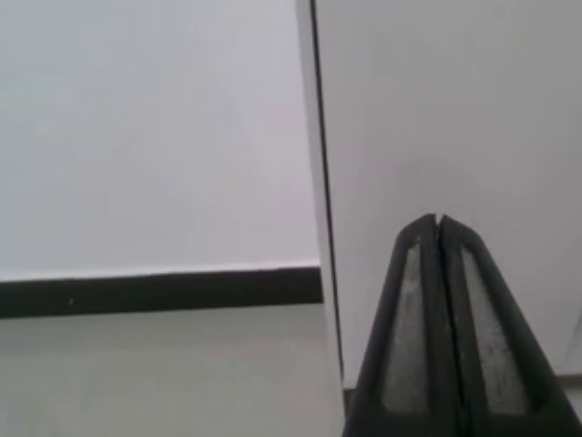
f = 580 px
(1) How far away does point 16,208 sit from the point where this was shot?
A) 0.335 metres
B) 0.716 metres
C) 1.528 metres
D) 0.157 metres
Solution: B
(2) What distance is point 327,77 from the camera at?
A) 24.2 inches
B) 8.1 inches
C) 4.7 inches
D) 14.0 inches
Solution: D
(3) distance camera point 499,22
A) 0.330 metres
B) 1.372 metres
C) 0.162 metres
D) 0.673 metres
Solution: A
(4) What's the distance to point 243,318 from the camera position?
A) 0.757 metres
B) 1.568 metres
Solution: A
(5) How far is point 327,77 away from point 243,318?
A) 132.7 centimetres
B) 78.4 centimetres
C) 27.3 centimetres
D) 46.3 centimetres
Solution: D
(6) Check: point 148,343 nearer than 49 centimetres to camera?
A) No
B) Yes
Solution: A
